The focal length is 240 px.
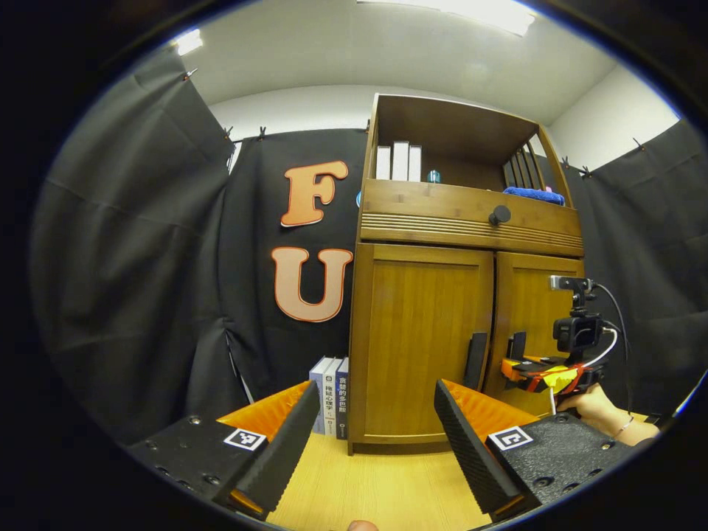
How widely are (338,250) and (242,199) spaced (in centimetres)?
53.8

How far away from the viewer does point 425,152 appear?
847mm

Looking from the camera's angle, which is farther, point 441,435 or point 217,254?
point 217,254

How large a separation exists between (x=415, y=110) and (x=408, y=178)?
375 millimetres

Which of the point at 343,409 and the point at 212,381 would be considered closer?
the point at 343,409

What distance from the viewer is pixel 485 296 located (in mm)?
411

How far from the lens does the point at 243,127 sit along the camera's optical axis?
5.135 feet

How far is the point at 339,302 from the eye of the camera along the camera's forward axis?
865 mm

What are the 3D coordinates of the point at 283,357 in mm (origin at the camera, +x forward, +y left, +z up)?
(916, 313, -444)

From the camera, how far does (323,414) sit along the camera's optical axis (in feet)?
1.745

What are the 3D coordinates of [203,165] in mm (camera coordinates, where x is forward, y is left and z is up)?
(791, 676, 493)

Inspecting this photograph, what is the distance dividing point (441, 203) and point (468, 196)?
70 mm

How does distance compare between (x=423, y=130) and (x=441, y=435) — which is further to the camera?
(x=423, y=130)

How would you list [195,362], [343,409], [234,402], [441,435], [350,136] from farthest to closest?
[350,136] > [234,402] > [195,362] > [343,409] > [441,435]

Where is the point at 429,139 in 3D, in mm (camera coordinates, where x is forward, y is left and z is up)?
(761, -279, 564)

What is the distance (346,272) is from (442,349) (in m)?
0.524

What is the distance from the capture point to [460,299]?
0.416m

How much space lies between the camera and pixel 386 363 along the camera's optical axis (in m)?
0.412

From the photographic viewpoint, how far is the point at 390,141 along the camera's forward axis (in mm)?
817

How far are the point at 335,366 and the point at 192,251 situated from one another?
71.5 cm

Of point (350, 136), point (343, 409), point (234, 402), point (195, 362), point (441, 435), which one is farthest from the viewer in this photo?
point (350, 136)

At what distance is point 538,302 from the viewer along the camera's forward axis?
0.391 meters

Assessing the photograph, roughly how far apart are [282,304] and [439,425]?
2.428 feet
